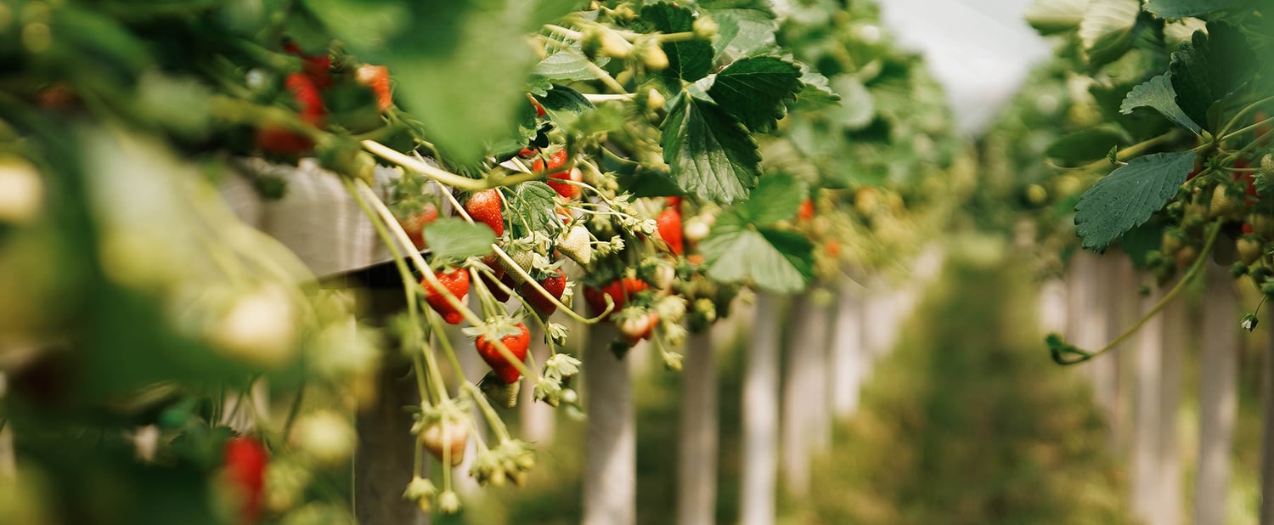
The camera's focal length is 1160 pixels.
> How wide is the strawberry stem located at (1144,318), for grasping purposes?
~0.3 centimeters
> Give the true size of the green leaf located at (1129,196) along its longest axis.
~7.7 centimeters
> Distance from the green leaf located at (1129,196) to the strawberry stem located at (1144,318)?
~12.1 centimeters
